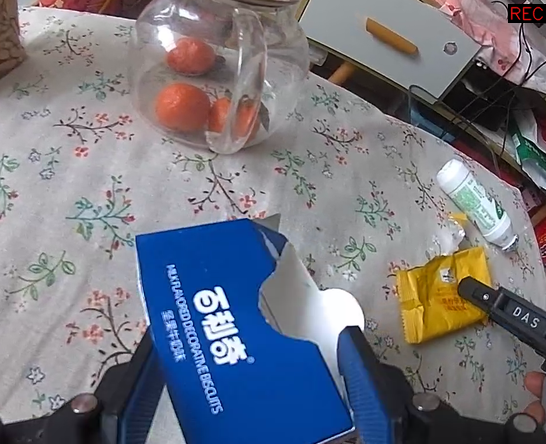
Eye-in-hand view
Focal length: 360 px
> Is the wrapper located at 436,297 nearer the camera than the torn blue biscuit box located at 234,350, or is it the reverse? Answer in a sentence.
Between the wrapper located at 436,297 and the torn blue biscuit box located at 234,350, the lens is nearest to the torn blue biscuit box.
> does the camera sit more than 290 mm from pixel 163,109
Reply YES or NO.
NO
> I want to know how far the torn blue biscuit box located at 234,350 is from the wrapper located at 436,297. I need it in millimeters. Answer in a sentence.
The segment joining the torn blue biscuit box located at 234,350 and the wrapper located at 436,297 has a length of 212 mm.
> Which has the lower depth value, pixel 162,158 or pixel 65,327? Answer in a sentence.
When pixel 162,158 and pixel 65,327 are compared by distance to the camera, the closer is pixel 65,327.
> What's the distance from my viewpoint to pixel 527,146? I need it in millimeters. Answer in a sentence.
The distance from the camera to pixel 527,146 comes out to 798 mm.
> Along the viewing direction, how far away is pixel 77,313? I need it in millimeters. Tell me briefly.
The depth of pixel 77,313 is 166 mm.
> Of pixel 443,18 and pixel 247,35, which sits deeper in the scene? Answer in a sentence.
Between pixel 443,18 and pixel 247,35, the one lying at greater depth is pixel 443,18.
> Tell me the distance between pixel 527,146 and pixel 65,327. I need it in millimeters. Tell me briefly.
The Euclidean distance from pixel 527,146 to pixel 65,327 measures 1072 mm.
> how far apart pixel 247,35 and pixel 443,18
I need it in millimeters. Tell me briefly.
The distance of pixel 247,35 from pixel 443,18 is about 638 mm.
